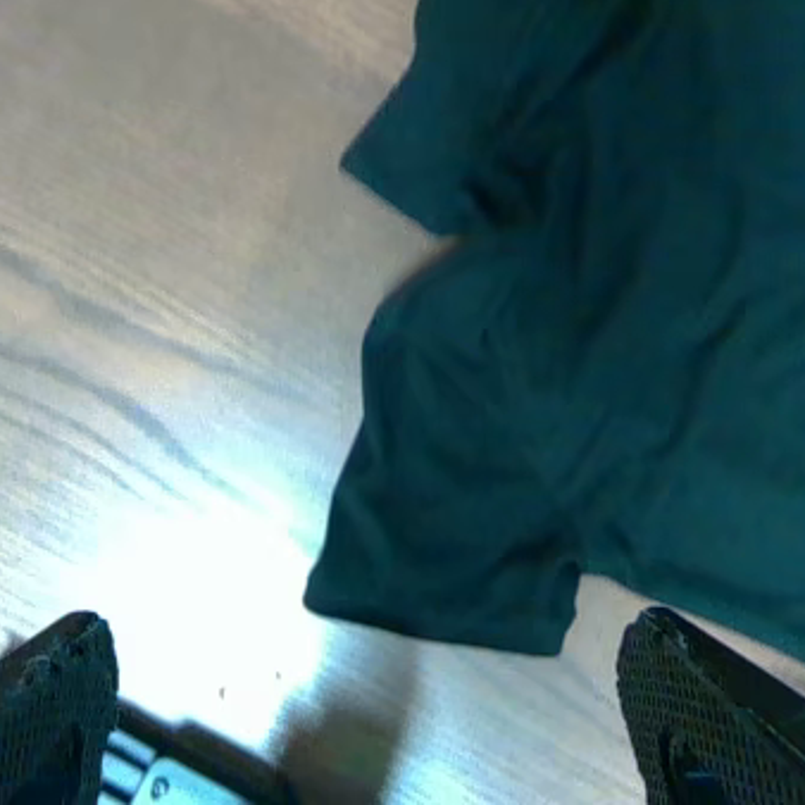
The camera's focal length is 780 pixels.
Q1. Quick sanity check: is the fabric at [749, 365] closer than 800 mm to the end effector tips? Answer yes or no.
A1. yes

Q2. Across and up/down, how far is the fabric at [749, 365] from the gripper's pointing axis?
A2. right by 216 mm / down by 115 mm

